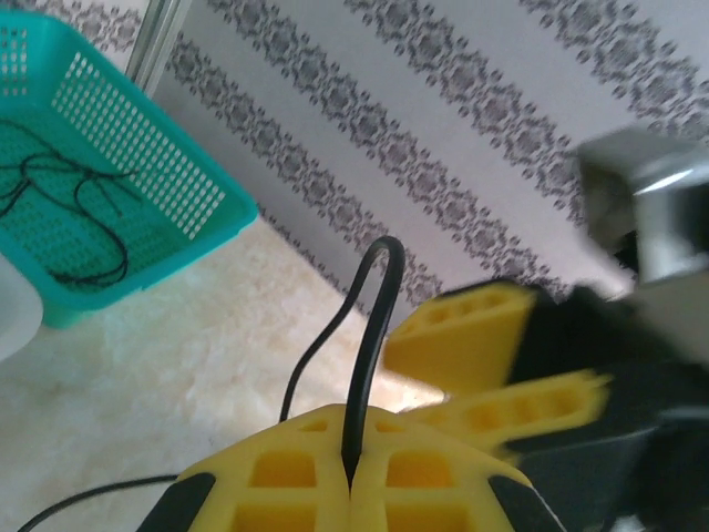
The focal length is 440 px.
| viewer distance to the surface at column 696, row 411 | 11.3 cm. |
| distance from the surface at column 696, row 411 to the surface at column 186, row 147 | 52.5 cm. |
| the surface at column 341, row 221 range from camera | 71.7 cm. |
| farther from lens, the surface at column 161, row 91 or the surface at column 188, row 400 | The surface at column 161, row 91. |
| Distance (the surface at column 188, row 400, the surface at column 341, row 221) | 38.2 cm. |
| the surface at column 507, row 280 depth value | 18.7 cm. |
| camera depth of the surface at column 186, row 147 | 51.7 cm. |
